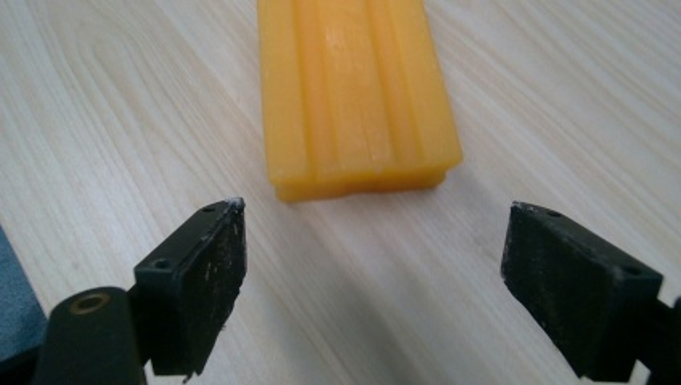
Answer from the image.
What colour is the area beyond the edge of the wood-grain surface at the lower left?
Blue
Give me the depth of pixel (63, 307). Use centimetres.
6.0
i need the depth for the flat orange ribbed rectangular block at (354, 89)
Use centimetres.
13.4
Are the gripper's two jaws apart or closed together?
Apart (open)
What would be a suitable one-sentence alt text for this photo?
A ribbed yellow-orange block lies on a light wood-grain surface in front of a gripper.
